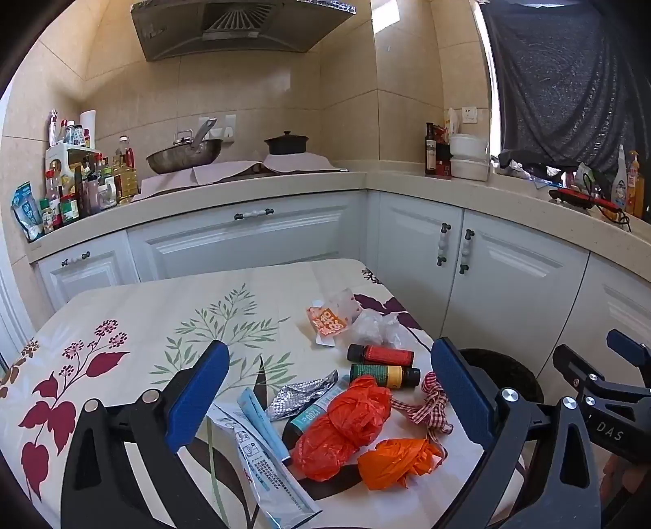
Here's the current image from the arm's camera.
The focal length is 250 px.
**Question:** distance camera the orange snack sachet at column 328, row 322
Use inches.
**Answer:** Maybe 12in.

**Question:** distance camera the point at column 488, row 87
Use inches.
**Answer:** Maybe 29in.

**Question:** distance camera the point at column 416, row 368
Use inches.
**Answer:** Maybe 9in.

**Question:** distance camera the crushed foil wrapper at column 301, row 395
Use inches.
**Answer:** Maybe 8in.

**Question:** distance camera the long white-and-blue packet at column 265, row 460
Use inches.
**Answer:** Maybe 5in.

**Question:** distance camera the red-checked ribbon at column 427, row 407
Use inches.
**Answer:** Maybe 7in.

